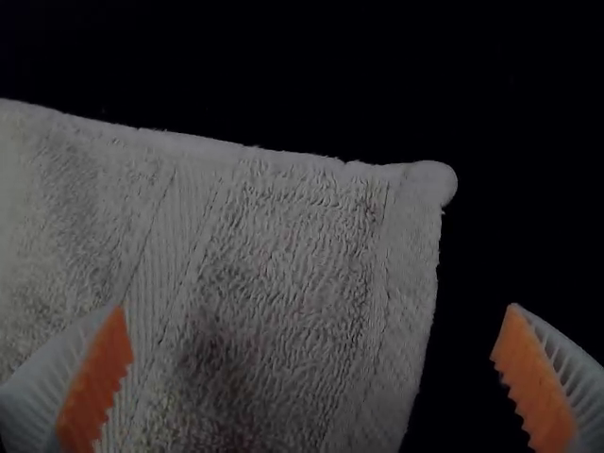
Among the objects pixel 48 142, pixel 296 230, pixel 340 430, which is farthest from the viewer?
pixel 48 142

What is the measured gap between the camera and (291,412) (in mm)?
116

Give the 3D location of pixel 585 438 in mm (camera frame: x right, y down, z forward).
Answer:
(54, 40, 80)

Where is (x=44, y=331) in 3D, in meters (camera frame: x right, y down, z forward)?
(-0.079, 0.029, 0.136)

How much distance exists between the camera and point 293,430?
115mm

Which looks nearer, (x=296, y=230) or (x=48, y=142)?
(x=296, y=230)

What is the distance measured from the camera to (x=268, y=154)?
144mm

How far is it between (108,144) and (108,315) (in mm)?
70

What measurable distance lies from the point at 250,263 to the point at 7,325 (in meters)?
0.085

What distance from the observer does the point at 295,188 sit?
13.8 cm

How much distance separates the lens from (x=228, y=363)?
0.124 meters

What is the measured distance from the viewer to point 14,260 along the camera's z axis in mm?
146

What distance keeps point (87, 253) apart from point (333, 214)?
74 mm

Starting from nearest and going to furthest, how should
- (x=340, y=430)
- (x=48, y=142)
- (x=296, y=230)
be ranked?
(x=340, y=430)
(x=296, y=230)
(x=48, y=142)

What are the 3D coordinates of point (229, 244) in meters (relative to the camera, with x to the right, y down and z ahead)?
(-0.021, 0.002, 0.136)

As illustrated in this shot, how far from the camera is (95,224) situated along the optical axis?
0.147m

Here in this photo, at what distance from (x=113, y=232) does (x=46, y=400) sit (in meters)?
0.066

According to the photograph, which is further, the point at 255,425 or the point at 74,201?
the point at 74,201

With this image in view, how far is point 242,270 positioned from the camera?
13.3cm

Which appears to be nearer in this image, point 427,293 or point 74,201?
point 427,293

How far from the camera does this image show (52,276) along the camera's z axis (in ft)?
0.464

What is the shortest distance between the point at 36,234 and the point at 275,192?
0.263ft
